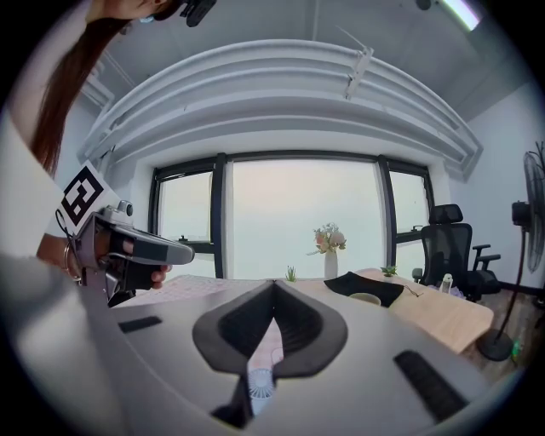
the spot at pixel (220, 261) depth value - 1088 millimetres.
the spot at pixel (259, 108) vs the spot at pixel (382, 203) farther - The spot at pixel (382, 203).
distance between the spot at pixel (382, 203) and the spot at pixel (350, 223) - 450 millimetres.
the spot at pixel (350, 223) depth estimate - 1154 millimetres.
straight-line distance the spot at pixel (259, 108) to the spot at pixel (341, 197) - 1106 millimetres.
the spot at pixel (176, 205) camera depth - 1221 millimetres.
